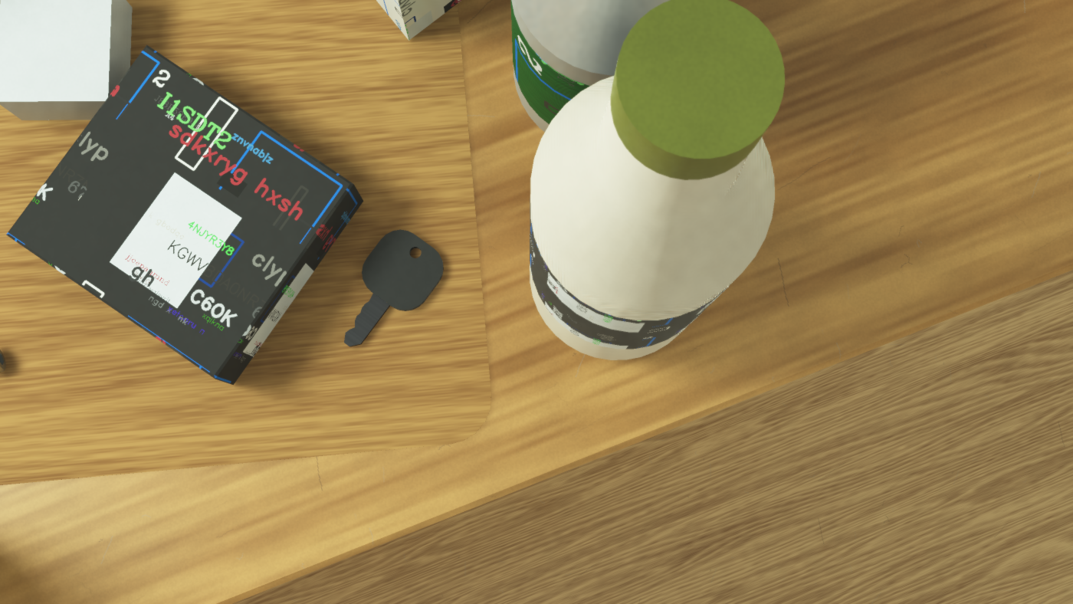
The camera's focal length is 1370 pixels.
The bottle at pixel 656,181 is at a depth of 265 millimeters.
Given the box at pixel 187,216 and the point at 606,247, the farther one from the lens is the box at pixel 187,216.
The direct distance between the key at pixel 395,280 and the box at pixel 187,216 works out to 72 millimeters.
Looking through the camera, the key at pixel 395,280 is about 467 millimeters away.
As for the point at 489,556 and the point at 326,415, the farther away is the point at 489,556.
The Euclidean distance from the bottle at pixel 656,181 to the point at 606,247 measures 47 millimeters.
